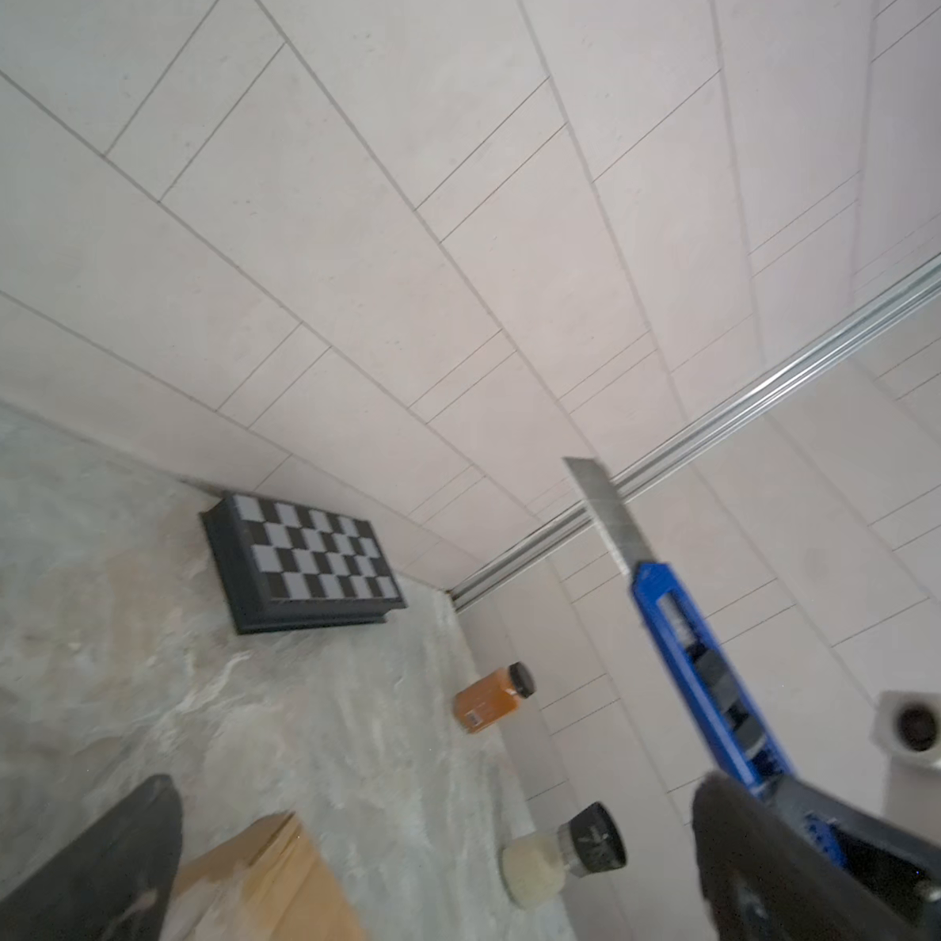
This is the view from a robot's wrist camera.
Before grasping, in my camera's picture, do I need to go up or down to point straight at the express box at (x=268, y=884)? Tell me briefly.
Down, toward the express box at (x=268, y=884).

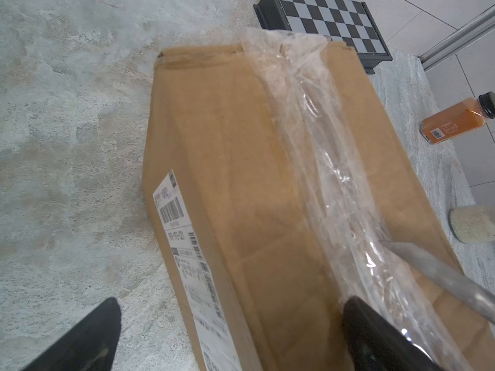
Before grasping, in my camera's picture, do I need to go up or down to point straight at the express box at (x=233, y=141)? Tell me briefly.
Up, toward the express box at (x=233, y=141).

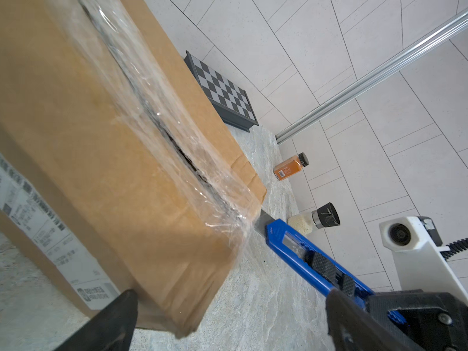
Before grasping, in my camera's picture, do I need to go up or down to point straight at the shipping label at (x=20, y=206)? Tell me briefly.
Up, toward the shipping label at (x=20, y=206).

